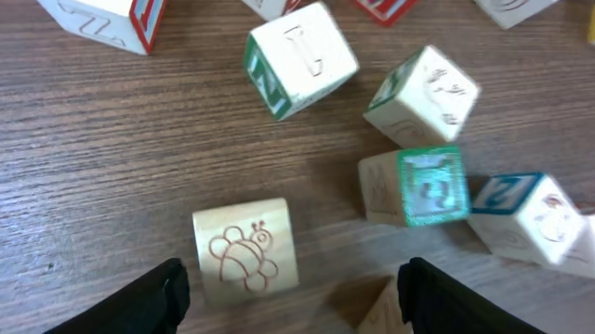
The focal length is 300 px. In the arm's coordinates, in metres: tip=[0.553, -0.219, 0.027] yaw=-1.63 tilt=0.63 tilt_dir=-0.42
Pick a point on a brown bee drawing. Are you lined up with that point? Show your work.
Brown bee drawing: pixel (244, 253)
Where the gripper would land if lowered straight down: (290, 269)
Offset right in the image ≈ -0.015 m
Offset up in the image ≈ 0.006 m
Image right, in the arm's axes = (cos(yaw), sin(yaw)) = (cos(-1.63), sin(-1.63)) = (-0.059, -0.998)
Image up, in the arm's axes = (-sin(yaw), cos(yaw)) = (0.998, -0.059)
Move = offset right × image right + offset up × image up = -0.015 × (-0.059, -0.998) + 0.006 × (0.998, -0.059) = (0.007, 0.015) m
Goal = tip + move = (0.553, -0.219) + (0.007, 0.015) = (0.560, -0.204) m
Distance to move = √(0.007² + 0.015²) = 0.017 m
Lined up (within 0.02 m)? 0.017 < 0.02, so yes
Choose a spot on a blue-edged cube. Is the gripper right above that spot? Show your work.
Blue-edged cube: pixel (520, 208)
Where the gripper would land if lowered straight down: (290, 269)
Offset right in the image ≈ 0.102 m
Offset up in the image ≈ 0.021 m
Image right, in the arm's axes = (cos(yaw), sin(yaw)) = (cos(-1.63), sin(-1.63)) = (-0.059, -0.998)
Image up, in the arm's axes = (-sin(yaw), cos(yaw)) = (0.998, -0.059)
Move = offset right × image right + offset up × image up = 0.102 × (-0.059, -0.998) + 0.021 × (0.998, -0.059) = (0.015, -0.103) m
Goal = tip + move = (0.553, -0.219) + (0.015, -0.103) = (0.568, -0.322) m
Distance to move = √(0.015² + (-0.103)²) = 0.104 m
Lined up (within 0.02 m)? 0.104 ≥ 0.02, so no
